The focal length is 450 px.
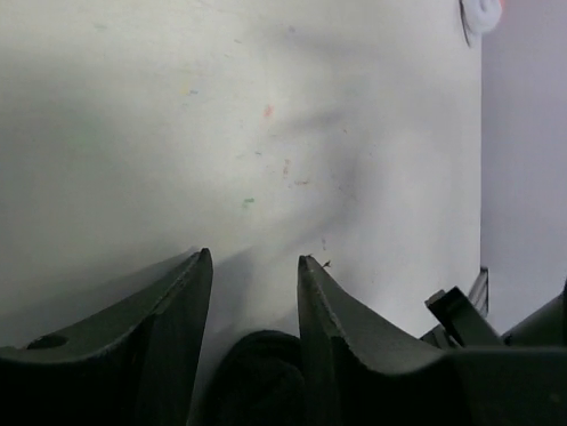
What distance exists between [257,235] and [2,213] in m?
0.10

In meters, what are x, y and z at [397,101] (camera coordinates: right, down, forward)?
(0.079, -0.077, 0.312)

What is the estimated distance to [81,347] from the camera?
0.07 m

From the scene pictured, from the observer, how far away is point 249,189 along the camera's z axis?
6.80 inches

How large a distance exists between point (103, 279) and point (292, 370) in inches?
3.82

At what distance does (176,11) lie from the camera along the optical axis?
13.6 centimetres

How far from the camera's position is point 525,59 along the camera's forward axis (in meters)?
0.59

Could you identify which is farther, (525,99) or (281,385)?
(525,99)

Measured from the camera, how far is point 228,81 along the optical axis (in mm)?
159

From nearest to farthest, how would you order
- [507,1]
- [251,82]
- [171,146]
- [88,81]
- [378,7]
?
[88,81]
[171,146]
[251,82]
[378,7]
[507,1]

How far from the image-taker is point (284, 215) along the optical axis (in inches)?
7.68

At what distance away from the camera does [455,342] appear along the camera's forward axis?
0.18 meters

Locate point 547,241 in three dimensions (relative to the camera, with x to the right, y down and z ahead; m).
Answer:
(0.363, 0.039, 0.624)

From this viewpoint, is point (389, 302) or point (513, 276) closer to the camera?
point (389, 302)

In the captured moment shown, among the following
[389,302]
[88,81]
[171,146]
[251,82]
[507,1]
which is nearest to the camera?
[88,81]

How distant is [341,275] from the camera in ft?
0.81

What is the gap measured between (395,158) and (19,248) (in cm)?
25.8

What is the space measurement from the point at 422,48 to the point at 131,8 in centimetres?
28.8

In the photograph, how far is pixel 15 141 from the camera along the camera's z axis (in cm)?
9.7

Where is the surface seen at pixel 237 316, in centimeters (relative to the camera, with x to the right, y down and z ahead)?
(-1.8, 4.0, 17.1)

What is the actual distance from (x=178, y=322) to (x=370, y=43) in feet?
0.71

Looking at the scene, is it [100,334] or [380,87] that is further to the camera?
[380,87]
